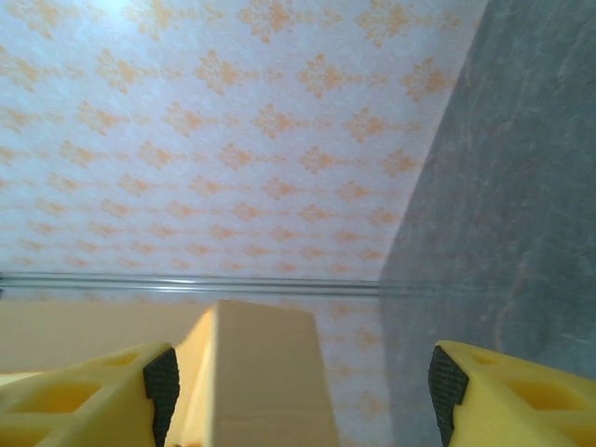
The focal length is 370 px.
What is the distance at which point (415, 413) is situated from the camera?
0.545 meters

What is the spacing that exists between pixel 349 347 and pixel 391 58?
0.631 m

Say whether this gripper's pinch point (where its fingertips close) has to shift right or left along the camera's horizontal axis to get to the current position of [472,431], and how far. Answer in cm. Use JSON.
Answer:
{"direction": "right", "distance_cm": 3.4}

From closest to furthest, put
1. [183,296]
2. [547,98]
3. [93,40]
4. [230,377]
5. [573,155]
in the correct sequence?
[230,377] → [573,155] → [547,98] → [93,40] → [183,296]

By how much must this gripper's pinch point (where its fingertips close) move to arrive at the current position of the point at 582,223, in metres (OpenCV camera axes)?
(0.176, -0.033, 0.133)

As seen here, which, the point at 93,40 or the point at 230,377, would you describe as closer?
the point at 230,377

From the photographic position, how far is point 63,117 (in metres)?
0.500

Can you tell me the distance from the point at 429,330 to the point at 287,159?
0.317m

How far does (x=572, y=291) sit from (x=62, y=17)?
52.8 cm

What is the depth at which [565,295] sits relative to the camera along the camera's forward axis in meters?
0.239

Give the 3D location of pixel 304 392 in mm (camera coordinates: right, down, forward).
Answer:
(1, 58, 121)

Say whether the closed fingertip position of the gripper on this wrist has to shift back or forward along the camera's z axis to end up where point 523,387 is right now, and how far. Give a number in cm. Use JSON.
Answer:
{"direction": "back", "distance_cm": 2.4}

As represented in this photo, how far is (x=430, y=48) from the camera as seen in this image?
40.0 centimetres

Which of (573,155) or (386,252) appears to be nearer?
(573,155)

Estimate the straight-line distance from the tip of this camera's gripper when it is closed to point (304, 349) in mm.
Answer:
42

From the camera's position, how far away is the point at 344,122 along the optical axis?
49.1 cm

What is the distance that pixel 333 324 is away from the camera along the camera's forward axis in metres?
0.860

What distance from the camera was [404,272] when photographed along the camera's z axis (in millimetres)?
625

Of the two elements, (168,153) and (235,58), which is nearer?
(235,58)

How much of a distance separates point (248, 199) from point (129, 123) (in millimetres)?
222

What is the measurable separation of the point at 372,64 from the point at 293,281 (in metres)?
0.584

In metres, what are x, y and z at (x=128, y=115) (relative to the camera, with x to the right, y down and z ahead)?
(-0.237, -0.144, 0.493)

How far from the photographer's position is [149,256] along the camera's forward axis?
82.5 cm

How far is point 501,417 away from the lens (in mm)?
62

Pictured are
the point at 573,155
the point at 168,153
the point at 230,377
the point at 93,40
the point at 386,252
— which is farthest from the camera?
the point at 386,252

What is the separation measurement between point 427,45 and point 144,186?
0.483m

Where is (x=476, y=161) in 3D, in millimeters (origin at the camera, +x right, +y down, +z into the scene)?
(178, -60, 369)
